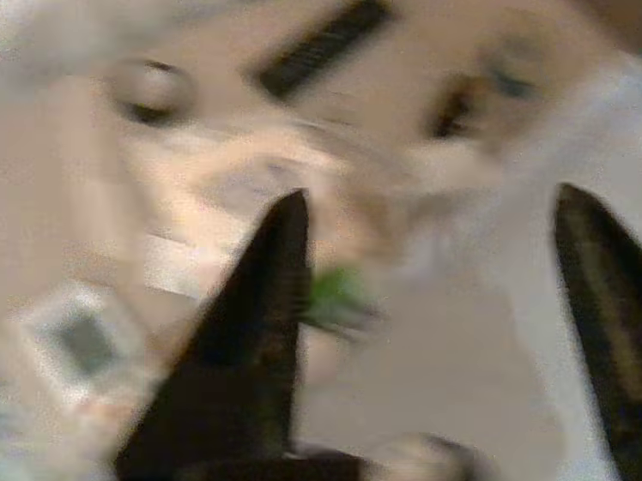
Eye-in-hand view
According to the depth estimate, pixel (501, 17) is 0.475 m from the camera.
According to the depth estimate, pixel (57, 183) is 0.448 m from the camera.
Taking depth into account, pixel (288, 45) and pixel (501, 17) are 0.199 m apart.
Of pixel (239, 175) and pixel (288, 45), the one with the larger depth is pixel (288, 45).
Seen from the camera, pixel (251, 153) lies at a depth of 0.463 m.
